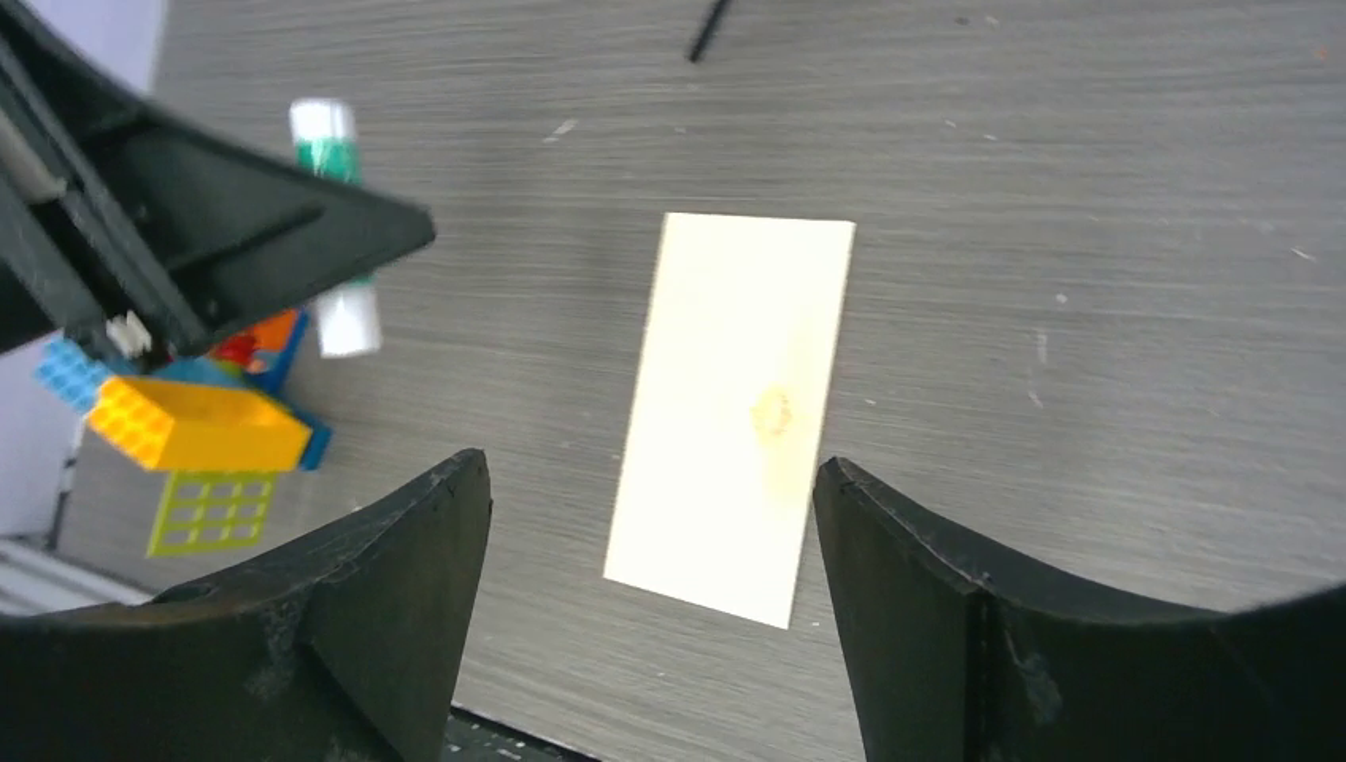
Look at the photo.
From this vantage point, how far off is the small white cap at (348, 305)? About 9 inches
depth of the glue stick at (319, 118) About 9 inches
